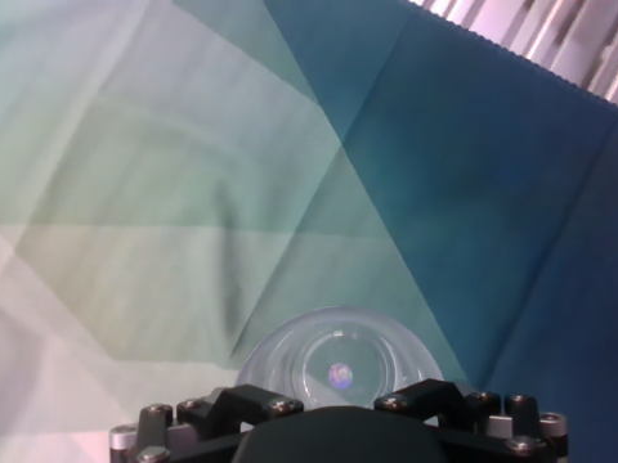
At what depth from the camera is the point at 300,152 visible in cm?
51.4

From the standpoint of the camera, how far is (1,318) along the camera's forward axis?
1.696ft

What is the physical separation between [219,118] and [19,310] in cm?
23.6

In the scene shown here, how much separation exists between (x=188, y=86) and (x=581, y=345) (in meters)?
0.409

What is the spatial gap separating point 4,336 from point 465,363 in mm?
392

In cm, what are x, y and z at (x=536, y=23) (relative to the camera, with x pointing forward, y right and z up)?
(50.9, 20.3, 18.6)

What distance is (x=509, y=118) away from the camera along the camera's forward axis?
19.81 inches

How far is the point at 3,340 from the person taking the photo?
51.5 centimetres

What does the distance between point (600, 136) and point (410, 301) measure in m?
0.222

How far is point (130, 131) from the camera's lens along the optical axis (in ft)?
1.726

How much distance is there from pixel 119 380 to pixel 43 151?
0.210 meters

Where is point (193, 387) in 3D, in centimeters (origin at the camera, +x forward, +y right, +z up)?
(50.3, -9.7, -13.2)

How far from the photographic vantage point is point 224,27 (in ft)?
1.733

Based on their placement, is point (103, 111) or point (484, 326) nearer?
point (484, 326)

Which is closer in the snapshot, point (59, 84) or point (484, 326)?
point (484, 326)

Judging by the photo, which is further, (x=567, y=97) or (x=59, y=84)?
(x=59, y=84)

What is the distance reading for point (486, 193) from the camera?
1.640 ft

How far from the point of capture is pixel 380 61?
51.5 cm

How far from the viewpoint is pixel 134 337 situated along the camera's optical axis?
510mm

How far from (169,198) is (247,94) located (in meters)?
0.115

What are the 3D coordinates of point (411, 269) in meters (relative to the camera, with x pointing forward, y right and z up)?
(0.500, 0.089, -0.033)
